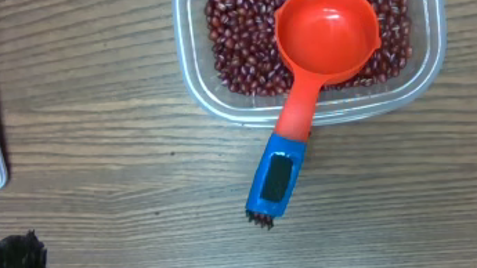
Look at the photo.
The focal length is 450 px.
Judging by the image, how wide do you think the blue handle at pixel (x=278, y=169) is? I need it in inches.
0.9 in
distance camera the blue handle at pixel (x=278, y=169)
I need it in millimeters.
256 mm
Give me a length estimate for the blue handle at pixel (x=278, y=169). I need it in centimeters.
4.4 cm
